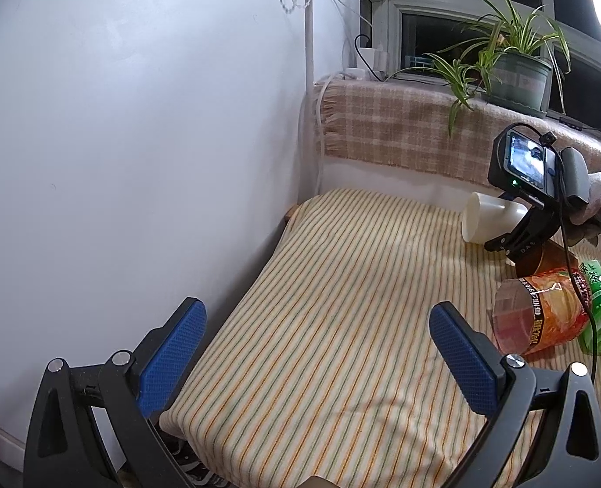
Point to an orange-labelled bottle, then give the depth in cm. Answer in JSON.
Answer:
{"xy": [538, 312], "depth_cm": 15.6}

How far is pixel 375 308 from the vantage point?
27.1 centimetres

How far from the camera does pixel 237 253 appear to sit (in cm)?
37.2

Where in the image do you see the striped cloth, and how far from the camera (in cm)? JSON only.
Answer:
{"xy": [336, 299], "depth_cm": 28.5}

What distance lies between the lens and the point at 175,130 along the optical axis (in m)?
0.222

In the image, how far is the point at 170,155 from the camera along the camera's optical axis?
227 millimetres

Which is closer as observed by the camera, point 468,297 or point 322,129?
point 468,297

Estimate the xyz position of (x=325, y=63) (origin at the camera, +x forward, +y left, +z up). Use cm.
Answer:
(42.6, -4.4, 33.9)

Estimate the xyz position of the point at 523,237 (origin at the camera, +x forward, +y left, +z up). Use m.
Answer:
(0.237, -0.260, 0.002)

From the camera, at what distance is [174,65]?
188 mm

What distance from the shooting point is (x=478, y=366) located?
0.063 m

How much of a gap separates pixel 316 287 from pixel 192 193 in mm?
171

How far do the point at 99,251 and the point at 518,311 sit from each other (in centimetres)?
38.2

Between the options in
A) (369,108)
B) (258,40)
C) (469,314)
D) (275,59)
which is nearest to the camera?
(469,314)

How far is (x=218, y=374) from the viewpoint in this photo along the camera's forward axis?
0.217 metres

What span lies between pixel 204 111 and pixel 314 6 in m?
0.307

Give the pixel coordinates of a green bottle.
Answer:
[599,304]

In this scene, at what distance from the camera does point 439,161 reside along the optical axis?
38.3cm

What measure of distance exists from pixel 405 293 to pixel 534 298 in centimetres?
14.5
